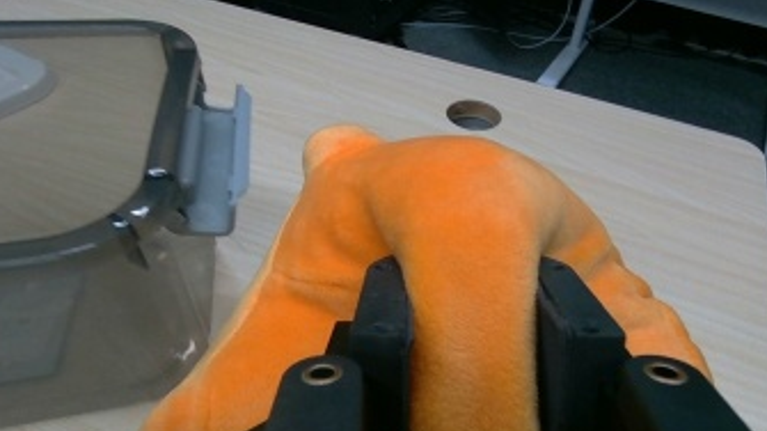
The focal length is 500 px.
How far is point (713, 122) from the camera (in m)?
1.67
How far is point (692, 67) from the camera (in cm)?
192.9
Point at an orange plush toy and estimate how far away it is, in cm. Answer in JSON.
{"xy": [443, 202], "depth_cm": 9.6}
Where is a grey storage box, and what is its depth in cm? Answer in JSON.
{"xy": [78, 278], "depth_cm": 17.3}
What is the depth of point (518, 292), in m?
0.09
